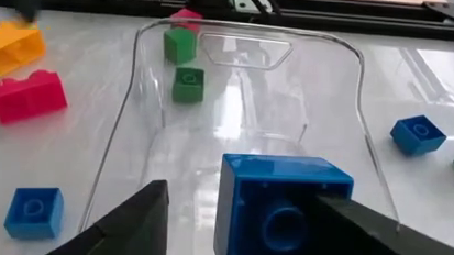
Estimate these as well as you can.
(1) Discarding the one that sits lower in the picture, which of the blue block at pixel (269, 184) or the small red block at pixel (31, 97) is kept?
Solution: the small red block
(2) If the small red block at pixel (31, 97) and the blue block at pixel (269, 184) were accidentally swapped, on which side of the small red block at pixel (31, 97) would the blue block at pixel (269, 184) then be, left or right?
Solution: left
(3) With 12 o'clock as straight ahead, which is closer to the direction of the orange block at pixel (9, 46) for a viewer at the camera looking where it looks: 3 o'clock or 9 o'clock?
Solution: 9 o'clock
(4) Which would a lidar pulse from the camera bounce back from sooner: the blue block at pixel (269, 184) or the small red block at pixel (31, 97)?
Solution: the blue block
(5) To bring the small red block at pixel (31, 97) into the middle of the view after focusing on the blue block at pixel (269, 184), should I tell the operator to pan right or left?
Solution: left
